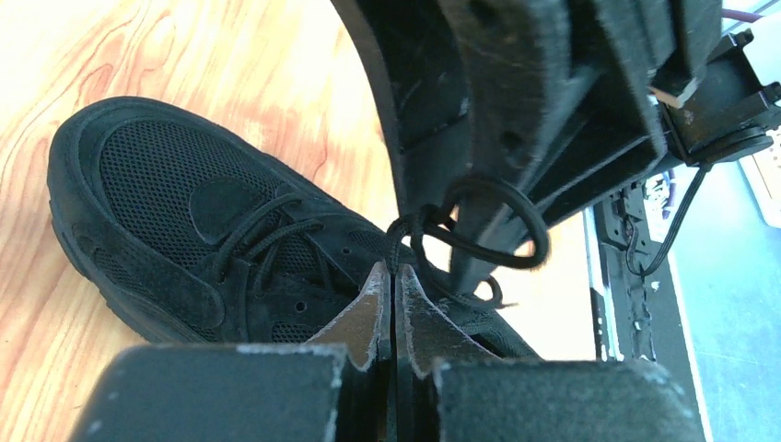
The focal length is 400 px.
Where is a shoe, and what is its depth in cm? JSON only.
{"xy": [226, 257], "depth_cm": 14.1}
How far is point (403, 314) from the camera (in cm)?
9.5
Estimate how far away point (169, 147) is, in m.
0.156
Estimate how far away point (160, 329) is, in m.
0.161
